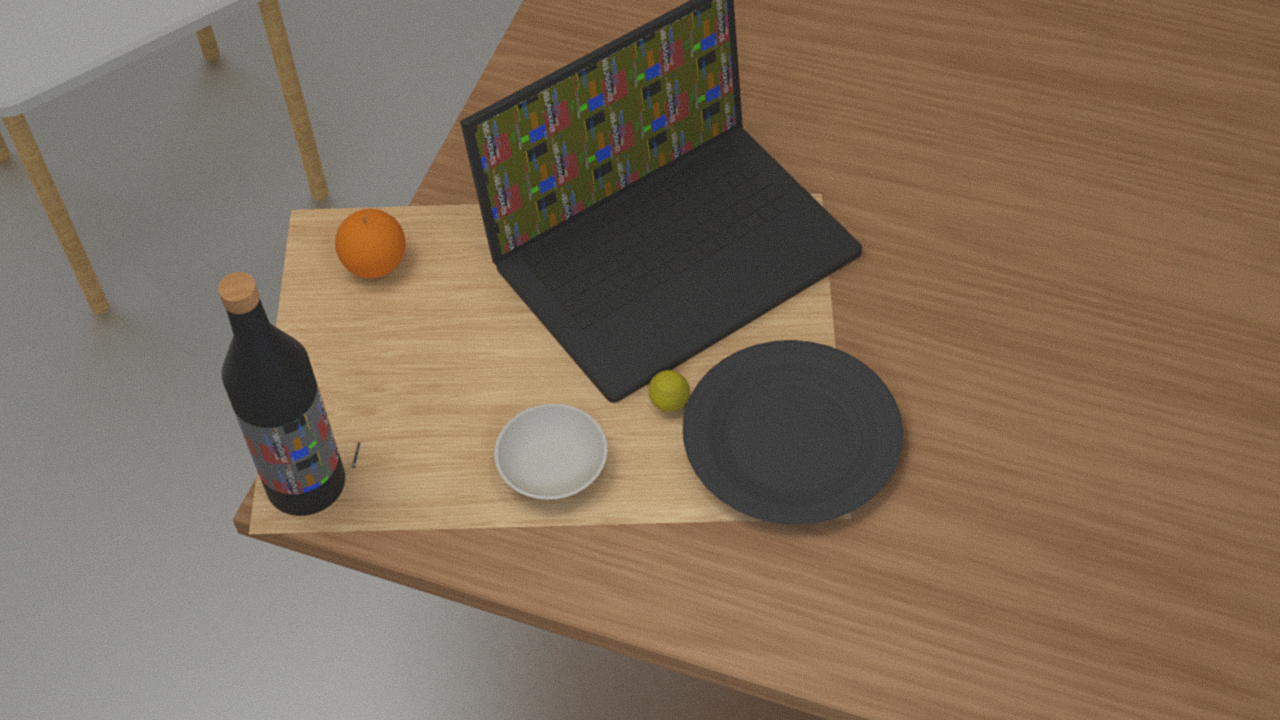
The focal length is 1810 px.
The bottle at pixel (278, 406) is how far from the camera? No need to be exact. Spell it out.
Five feet

If I'm looking through this camera, how far away is pixel (853, 715)? No need to be exact. Spell it out.
Five feet

Is distance camera to the ball at pixel (669, 391) smaller than 2 feet? True or false?
False

What's the range from the camera to pixel (271, 1)? No need to be exact. Spell it out.
Eight feet

